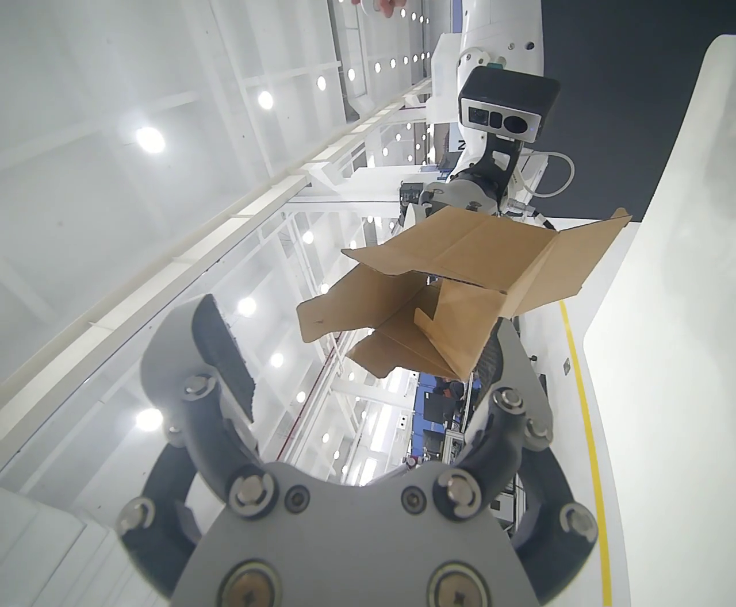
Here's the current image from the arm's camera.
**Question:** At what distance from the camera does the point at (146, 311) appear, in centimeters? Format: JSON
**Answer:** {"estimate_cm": 509.8}

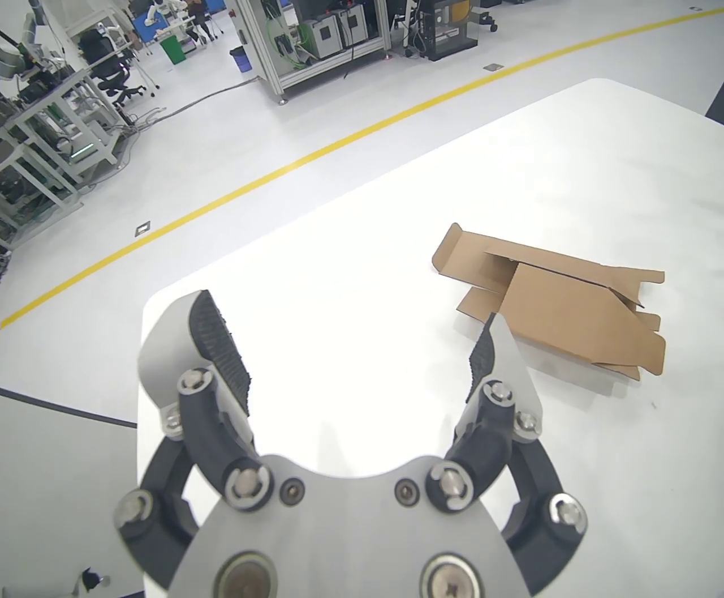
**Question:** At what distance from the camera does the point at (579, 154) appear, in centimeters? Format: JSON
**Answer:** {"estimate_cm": 39.3}

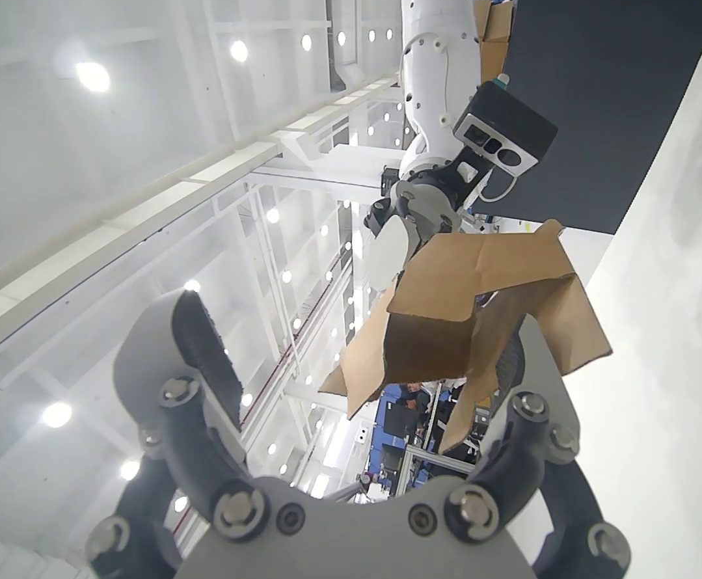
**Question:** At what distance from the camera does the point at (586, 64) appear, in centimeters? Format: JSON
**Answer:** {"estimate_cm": 73.1}

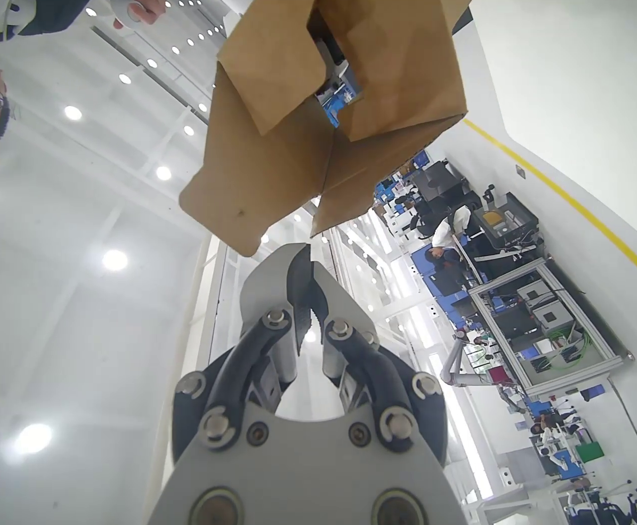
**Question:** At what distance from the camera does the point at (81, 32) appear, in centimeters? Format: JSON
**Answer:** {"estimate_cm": 717.6}

